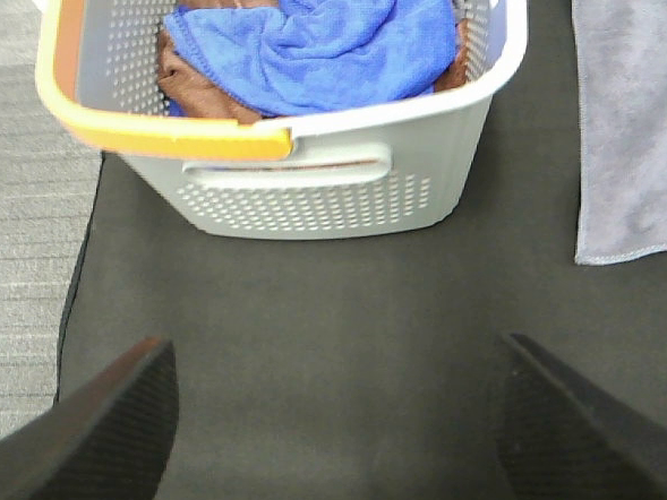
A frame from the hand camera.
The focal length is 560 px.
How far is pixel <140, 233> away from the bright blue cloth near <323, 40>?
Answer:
8.6 inches
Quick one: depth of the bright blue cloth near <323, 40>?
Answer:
17.0 inches
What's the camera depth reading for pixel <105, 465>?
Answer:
3.4 inches
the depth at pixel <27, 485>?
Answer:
2.6 inches
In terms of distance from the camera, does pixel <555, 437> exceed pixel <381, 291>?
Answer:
No
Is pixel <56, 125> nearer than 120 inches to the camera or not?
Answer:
Yes
